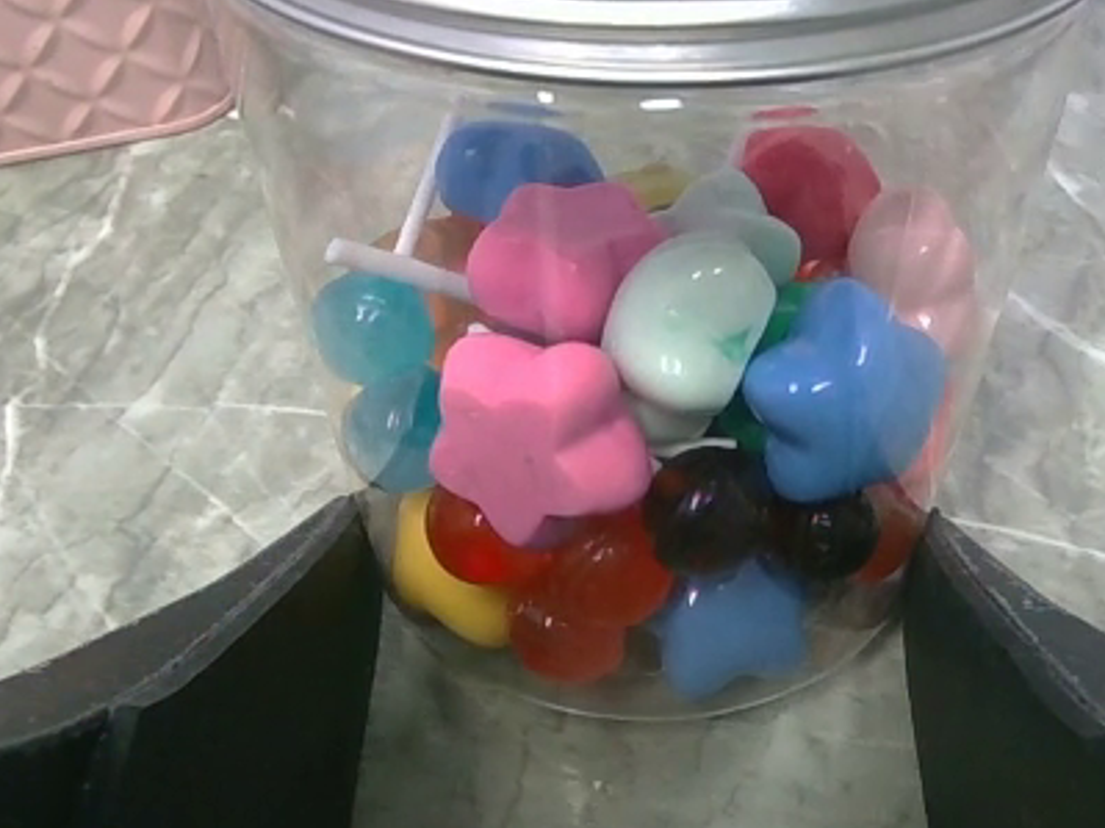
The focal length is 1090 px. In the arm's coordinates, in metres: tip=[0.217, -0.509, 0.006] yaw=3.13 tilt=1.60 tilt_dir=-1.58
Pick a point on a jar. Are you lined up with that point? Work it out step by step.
Jar: at (654, 84)
Going straight down, the gripper lands at: (653, 540)
Offset right in the image ≈ 0.001 m
Offset up in the image ≈ -0.020 m (as if seen from straight overhead; perspective puts the point's pixel above the landing spot)
Image right, in the arm's axes = (cos(yaw), sin(yaw)) = (cos(3.13), sin(3.13)) = (-1.000, 0.012)
Image up, in the arm's axes = (-sin(yaw), cos(yaw)) = (-0.012, -1.000)
Move = offset right × image right + offset up × image up = 0.001 × (-1.000, 0.012) + (-0.020) × (-0.012, -1.000) = (-0.001, 0.020) m
Goal = tip + move = (0.217, -0.509) + (-0.001, 0.020) = (0.216, -0.489) m
Distance to move = √((-0.001)² + 0.020²) = 0.02002 m
Lined up (within 0.02 m)? 0.02002 ≥ 0.02, so no
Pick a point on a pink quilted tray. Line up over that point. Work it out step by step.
Pink quilted tray: at (26, 29)
Going straight down, the gripper lands at: (653, 540)
Offset right in the image ≈ -0.121 m
Offset up in the image ≈ 0.100 m
Image right, in the arm's axes = (cos(yaw), sin(yaw)) = (cos(3.13), sin(3.13)) = (-1.000, 0.012)
Image up, in the arm's axes = (-sin(yaw), cos(yaw)) = (-0.012, -1.000)
Move = offset right × image right + offset up × image up = -0.121 × (-1.000, 0.012) + 0.100 × (-0.012, -1.000) = (0.120, -0.101) m
Goal = tip + move = (0.217, -0.509) + (0.120, -0.101) = (0.337, -0.610) m
Distance to move = √(0.120² + (-0.101)²) = 0.157 m
Lined up to begin with (within 0.02 m)? 0.157 ≥ 0.02, so no
